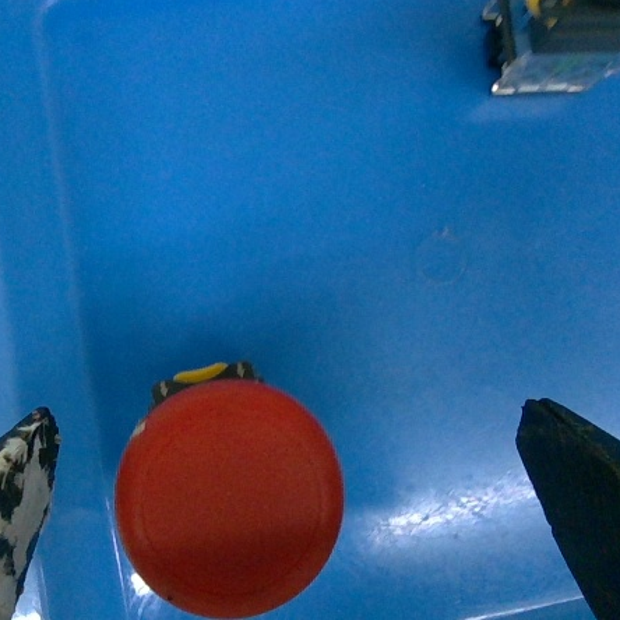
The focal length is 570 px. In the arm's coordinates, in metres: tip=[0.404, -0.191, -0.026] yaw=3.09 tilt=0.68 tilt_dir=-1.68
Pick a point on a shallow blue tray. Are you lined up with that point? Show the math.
Shallow blue tray: at (246, 159)
Where the gripper would land, going straight down: (294, 426)
Error right in the image ≈ -0.004 m
Error up in the image ≈ 0.078 m
Image right, in the arm's axes = (cos(yaw), sin(yaw)) = (cos(3.09), sin(3.09)) = (-0.999, 0.052)
Image up, in the arm's axes = (-sin(yaw), cos(yaw)) = (-0.052, -0.999)
Move = error right × image right + error up × image up = -0.004 × (-0.999, 0.052) + 0.078 × (-0.052, -0.999) = (0.000, -0.078) m
Target = tip + move = (0.404, -0.191) + (0.000, -0.078) = (0.404, -0.269) m
Distance to move = √(0.000² + (-0.078)²) = 0.078 m
Lined up (within 0.02 m)? 0.078 ≥ 0.02, so no
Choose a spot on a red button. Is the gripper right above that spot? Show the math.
Red button: at (229, 499)
Where the gripper would land, going straight down: (294, 426)
Error right in the image ≈ -0.011 m
Error up in the image ≈ -0.012 m
Image right, in the arm's axes = (cos(yaw), sin(yaw)) = (cos(3.09), sin(3.09)) = (-0.999, 0.052)
Image up, in the arm's axes = (-sin(yaw), cos(yaw)) = (-0.052, -0.999)
Move = error right × image right + error up × image up = -0.011 × (-0.999, 0.052) + (-0.012) × (-0.052, -0.999) = (0.012, 0.011) m
Target = tip + move = (0.404, -0.191) + (0.012, 0.011) = (0.416, -0.180) m
Distance to move = √(0.012² + 0.011²) = 0.016 m
Lined up (within 0.02 m)? 0.016 < 0.02, so yes
